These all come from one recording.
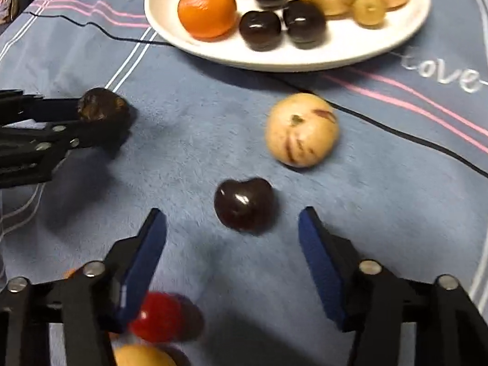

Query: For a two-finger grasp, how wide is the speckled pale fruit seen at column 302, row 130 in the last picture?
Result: That'd be about 40 mm.
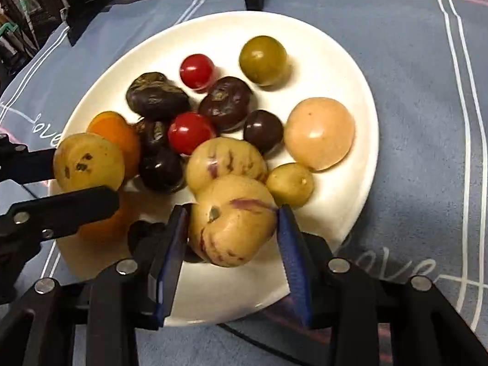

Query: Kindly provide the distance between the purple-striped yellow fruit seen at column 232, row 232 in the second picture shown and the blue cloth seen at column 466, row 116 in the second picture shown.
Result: Looks like 176 mm.
